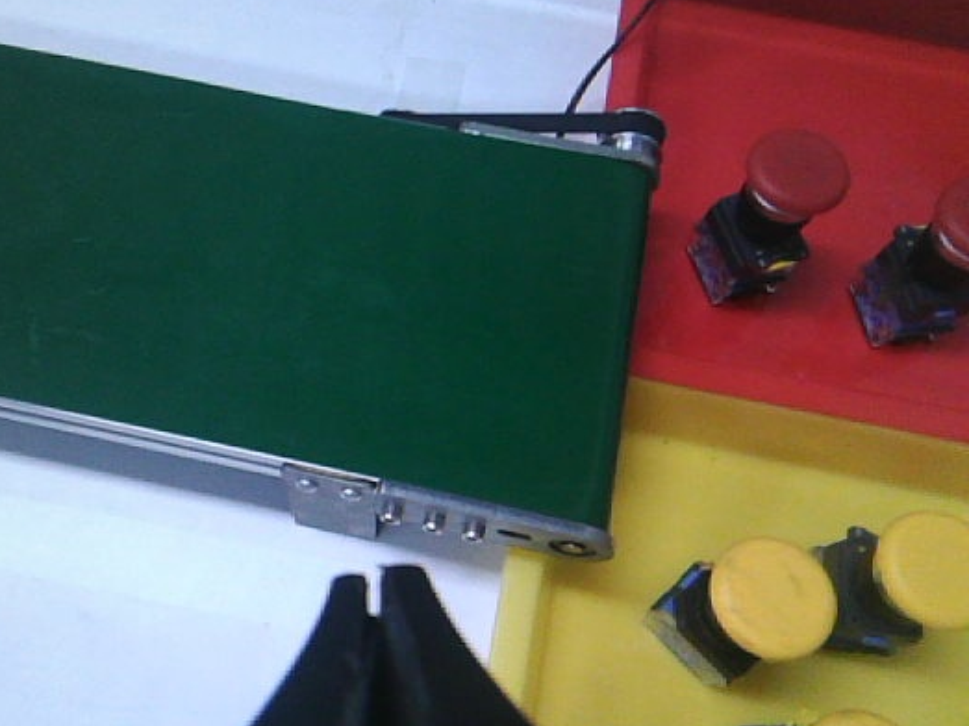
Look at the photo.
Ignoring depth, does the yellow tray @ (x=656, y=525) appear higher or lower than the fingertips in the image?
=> Higher
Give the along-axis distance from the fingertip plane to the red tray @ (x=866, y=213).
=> 33.2 cm
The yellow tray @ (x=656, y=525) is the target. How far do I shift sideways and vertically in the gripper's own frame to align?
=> Right: 11.1 cm, then down: 10.8 cm
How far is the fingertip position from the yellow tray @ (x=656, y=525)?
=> 27.7 cm
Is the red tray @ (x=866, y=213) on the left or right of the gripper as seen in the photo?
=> Right
